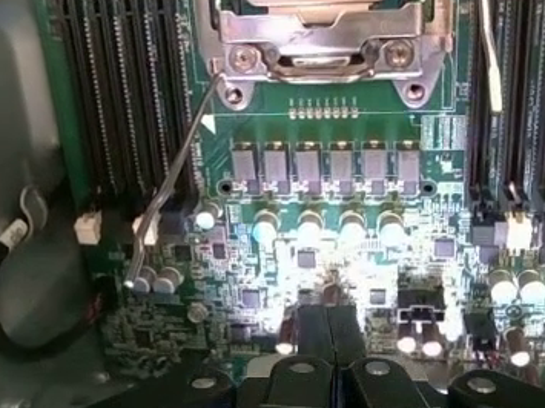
> Which of the green motherboard at [372, 224] and the surface at [475, 29] is at the front, depth-wise?
1: the surface at [475, 29] 2: the green motherboard at [372, 224]
1
> How far is the surface at [498, 247] from where the picture was taken?
1: 89 mm 2: 59 mm 3: 132 mm 4: 198 mm
4
> For this image, determine the depth of the surface at [166, 126].
1: 49 mm 2: 24 mm 3: 197 mm 4: 98 mm
3
> Which one is closer to the lens, the surface at [343, 166] or the surface at [251, 295], in this image?
1: the surface at [251, 295] 2: the surface at [343, 166]
2
> Work out how far the surface at [499, 112] is from the camera's viewpoint.
1: 100 mm 2: 173 mm
2
